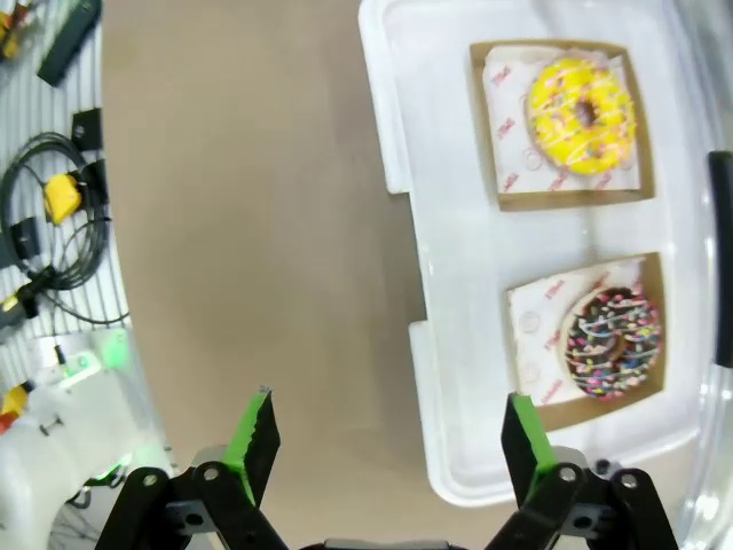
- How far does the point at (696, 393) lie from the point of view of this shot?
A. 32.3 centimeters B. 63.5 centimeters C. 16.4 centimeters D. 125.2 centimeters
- A
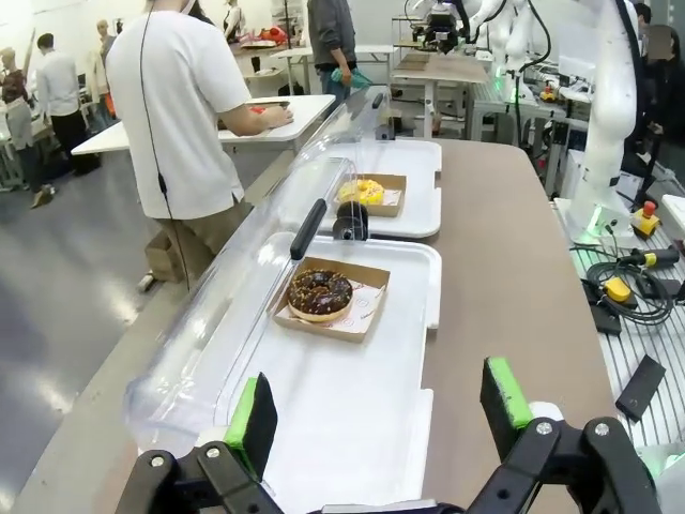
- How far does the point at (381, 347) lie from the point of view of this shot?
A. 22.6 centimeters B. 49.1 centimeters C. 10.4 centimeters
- B
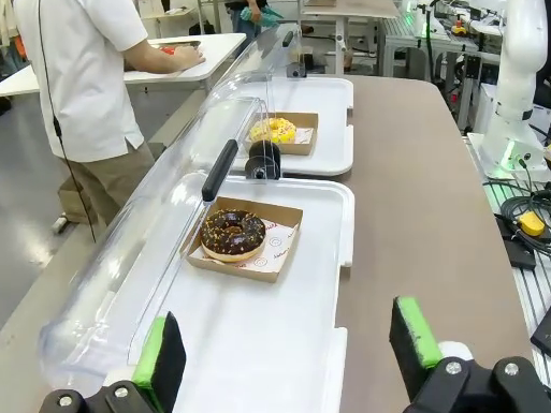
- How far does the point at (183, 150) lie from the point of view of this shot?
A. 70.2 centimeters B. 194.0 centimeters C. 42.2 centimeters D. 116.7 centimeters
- C
